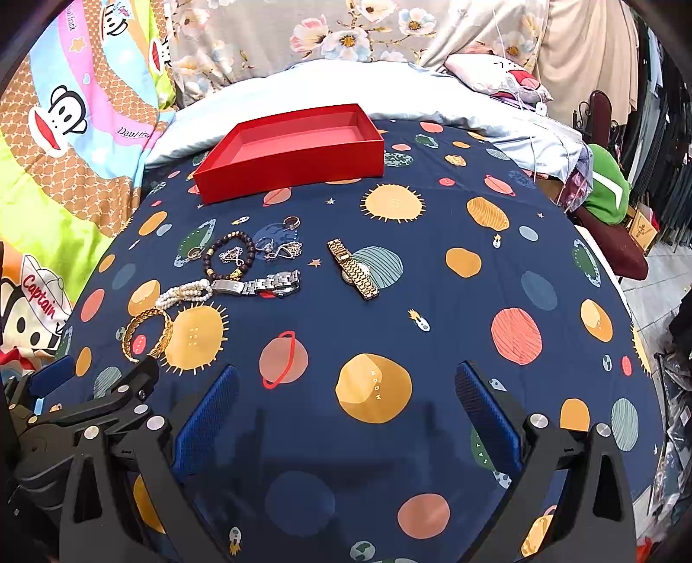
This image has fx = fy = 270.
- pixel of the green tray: not in view
